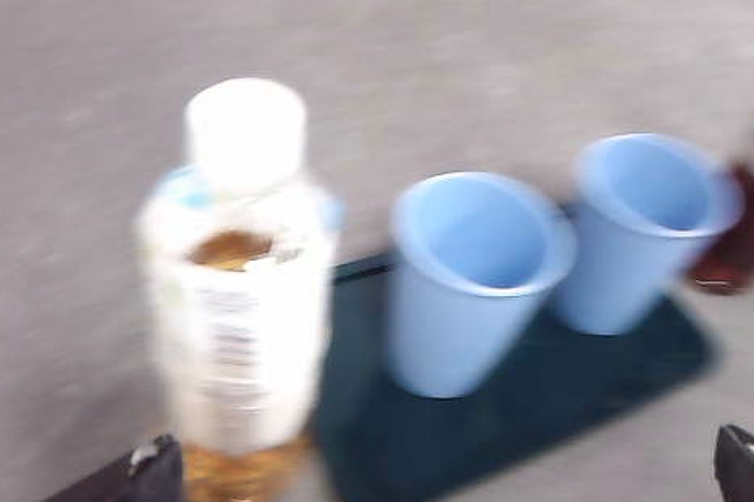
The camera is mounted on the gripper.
Prompt: Does the white cap located at (x=243, y=123) lie within pixel columns 0 to width / 2?
Response: Yes.

Prompt: If this were one lens of a stereo pair, which would show the smaller disparity between left and right images: the white cap located at (x=243, y=123) or the blue cup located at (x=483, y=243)?
Response: The blue cup.

Prompt: Counting sideways only, which of the blue cup or the white cap located at (x=243, y=123) sits farther from the right side of the frame?
Response: The white cap.

